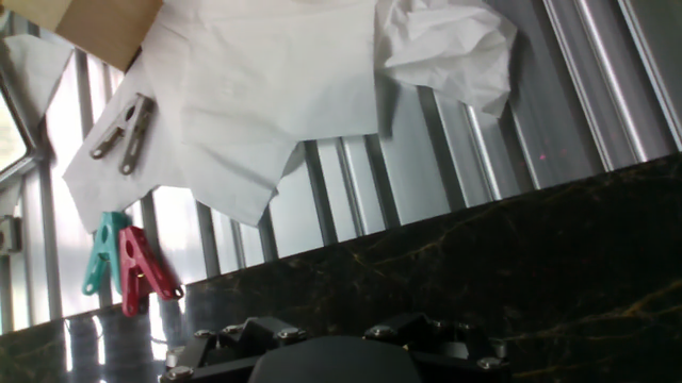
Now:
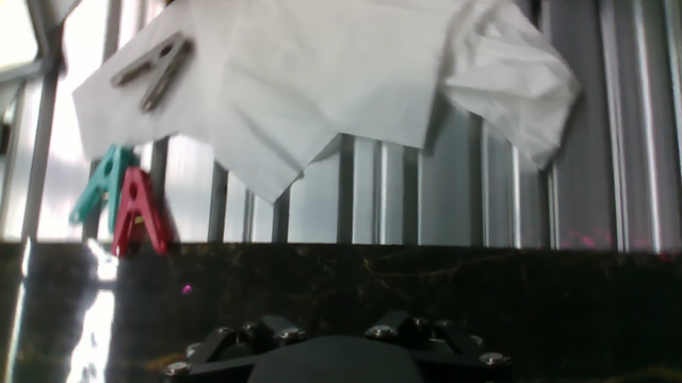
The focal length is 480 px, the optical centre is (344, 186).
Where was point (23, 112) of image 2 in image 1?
[29, 205]
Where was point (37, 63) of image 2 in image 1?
[29, 156]
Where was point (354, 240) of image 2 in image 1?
[340, 239]
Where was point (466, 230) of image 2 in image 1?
[443, 198]
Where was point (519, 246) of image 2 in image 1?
[500, 197]
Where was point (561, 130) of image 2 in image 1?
[507, 74]
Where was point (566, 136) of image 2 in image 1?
[516, 80]
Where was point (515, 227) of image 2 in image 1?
[490, 181]
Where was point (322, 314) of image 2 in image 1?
[327, 317]
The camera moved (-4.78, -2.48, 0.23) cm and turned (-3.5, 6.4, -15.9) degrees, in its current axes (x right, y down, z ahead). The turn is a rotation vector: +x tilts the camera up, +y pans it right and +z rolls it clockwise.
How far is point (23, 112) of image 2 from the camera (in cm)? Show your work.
In image 1: (29, 205)
Lens distortion: small
Corrected for the turn = (29, 205) rotated by (3.5, -6.4, 15.9) degrees = (-44, 74)
Parallax in x = -44 - 23 = -67 px
Pixels from centre = -44 - 344 = -388 px
Depth = (focal length · move right - pixels from centre · move ahead) / parallax = (480 · (-4.78) - (-388) · 0.23) / (-67) = (-2294.4 - (-89.24)) / (-67) = -2205.16 / (-67) = 32.9 cm
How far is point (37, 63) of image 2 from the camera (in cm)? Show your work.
In image 1: (29, 156)
Lens distortion: small
Corrected for the turn = (29, 156) rotated by (3.5, -6.4, 15.9) degrees = (-31, 21)
Parallax in x = -31 - 37 = -68 px
Pixels from centre = -31 - 344 = -375 px
Depth = (focal length · move right - pixels from centre · move ahead) / parallax = (480 · (-4.78) - (-375) · 0.23) / (-68) = (-2294.4 - (-86.25)) / (-68) = -2208.15 / (-68) = 32.5 cm
